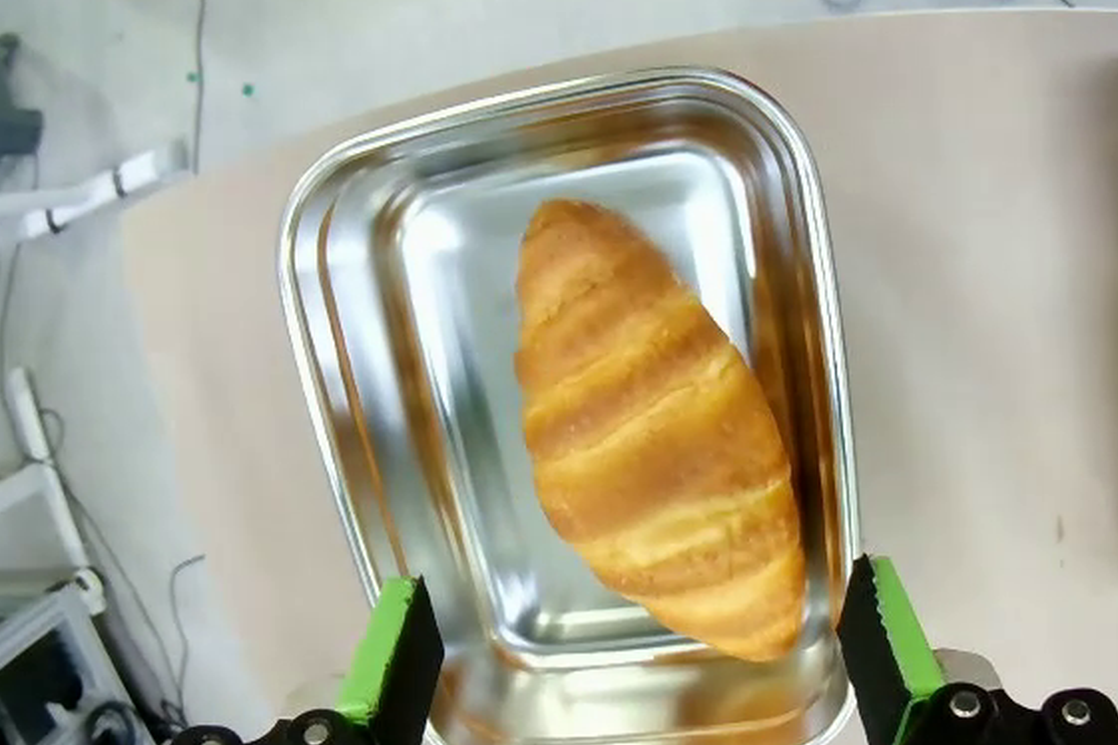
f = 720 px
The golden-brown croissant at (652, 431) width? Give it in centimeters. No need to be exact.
6

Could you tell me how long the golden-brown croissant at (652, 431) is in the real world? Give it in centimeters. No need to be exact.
12

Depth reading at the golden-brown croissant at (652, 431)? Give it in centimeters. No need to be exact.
17

